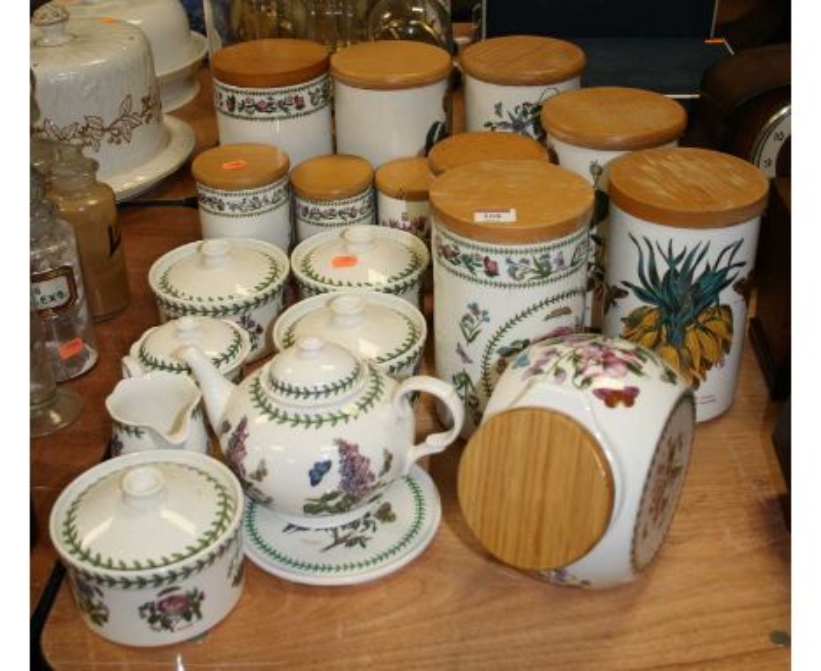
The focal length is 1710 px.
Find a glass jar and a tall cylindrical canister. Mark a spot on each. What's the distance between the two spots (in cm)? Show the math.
Glass jar: at (58, 287), depth: about 147.3 cm
Tall cylindrical canister: at (504, 269), depth: about 132.2 cm
Gap across the image: about 37.6 cm
Depth gap = 147.3 - 132.2 = 15.1 cm
Distance = sqrt(gap across the image^2 + depth gap^2) = sqrt(37.6^2 + 15.1^2) = 40.5 cm
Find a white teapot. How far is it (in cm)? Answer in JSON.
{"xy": [320, 429], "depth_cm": 124.4}
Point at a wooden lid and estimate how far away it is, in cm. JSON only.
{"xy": [506, 192], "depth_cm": 136.0}
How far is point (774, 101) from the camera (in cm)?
158.3
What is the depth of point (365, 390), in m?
1.268
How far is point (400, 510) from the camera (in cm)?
133.7
